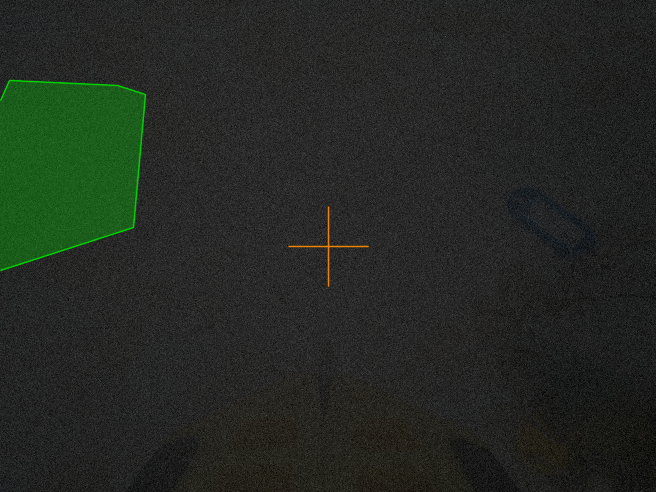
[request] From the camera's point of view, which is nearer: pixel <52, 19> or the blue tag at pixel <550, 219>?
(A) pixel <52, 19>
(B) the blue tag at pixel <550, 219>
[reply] (B)
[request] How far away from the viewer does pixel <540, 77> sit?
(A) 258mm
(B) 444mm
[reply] (A)
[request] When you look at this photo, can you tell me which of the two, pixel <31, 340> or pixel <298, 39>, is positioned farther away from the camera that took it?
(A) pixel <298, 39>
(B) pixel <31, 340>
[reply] (A)
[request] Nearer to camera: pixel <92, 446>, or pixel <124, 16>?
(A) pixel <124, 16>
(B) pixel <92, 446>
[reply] (B)
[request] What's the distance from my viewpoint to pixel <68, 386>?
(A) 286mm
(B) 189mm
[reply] (B)
